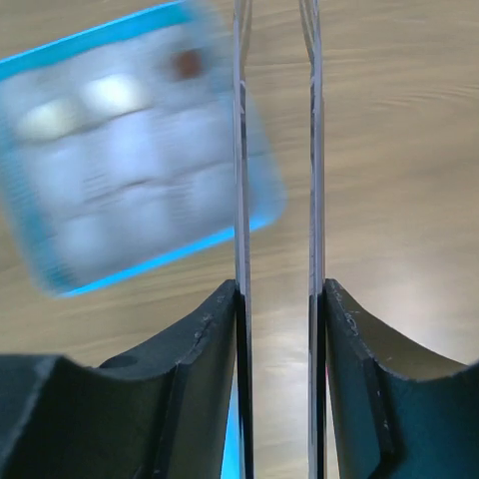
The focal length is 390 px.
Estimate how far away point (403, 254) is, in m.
0.360
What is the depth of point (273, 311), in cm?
35.2
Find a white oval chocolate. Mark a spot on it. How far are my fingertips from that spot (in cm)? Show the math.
Where the fingertips would meet: pixel (279, 289), depth ≈ 14.9 cm
White oval chocolate: pixel (114, 95), depth ≈ 32.4 cm
Forward = object depth - fingertip depth = 32.4 - 14.9 = 17.5 cm
Right of the fingertips ≈ -14.1 cm
Down from the fingertips ≈ -14.1 cm
Straight-line distance = √(forward² + right² + down²) = √(17.5² + (-14.1)² + (-14.1)²) = 26.5 cm
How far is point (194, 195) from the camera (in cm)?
34.0
